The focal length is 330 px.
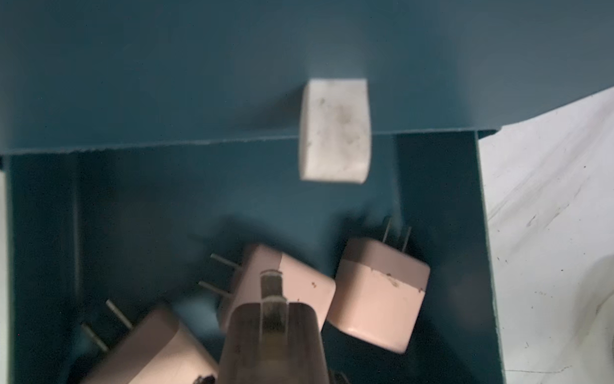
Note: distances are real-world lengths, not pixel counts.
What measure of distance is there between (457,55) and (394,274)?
0.436 feet

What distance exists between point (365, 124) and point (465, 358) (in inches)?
6.32

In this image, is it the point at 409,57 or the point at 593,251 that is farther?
the point at 593,251

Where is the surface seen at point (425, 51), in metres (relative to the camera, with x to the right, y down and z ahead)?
(0.023, -0.026, 0.070)

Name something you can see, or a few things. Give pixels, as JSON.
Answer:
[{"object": "plug", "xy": [268, 365]}]

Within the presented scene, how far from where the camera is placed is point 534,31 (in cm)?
6.9

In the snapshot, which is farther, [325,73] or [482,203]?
[482,203]

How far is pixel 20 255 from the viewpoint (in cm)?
10.1

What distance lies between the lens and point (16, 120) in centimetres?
6.5

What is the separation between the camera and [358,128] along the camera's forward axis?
74 millimetres

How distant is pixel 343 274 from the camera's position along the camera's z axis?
18.6 centimetres

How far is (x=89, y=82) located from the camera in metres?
0.057

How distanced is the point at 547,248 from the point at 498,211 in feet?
0.209

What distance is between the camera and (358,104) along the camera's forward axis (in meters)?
0.075

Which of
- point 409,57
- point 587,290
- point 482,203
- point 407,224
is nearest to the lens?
point 409,57

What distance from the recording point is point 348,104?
7.4cm

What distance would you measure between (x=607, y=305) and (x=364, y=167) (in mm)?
426

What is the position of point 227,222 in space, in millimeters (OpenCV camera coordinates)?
(-42, 15, 169)
